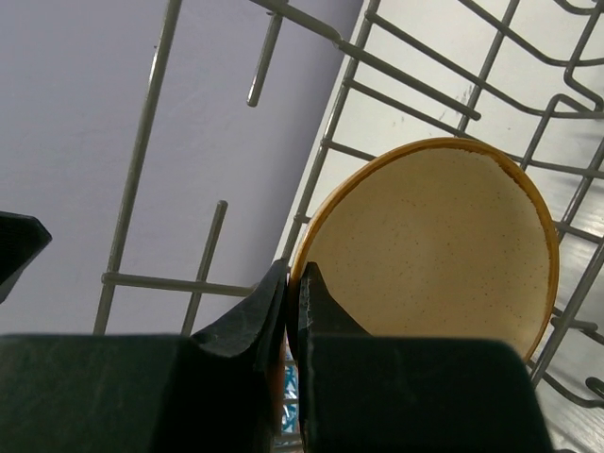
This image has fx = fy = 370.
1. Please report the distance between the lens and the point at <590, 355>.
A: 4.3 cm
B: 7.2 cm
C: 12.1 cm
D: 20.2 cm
D
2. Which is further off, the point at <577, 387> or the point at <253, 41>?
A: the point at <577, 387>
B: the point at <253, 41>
B
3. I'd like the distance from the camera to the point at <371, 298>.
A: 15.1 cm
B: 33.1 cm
A
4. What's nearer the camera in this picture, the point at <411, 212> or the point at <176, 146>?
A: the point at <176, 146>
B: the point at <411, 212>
B
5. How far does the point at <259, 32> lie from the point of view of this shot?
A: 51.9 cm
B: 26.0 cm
A
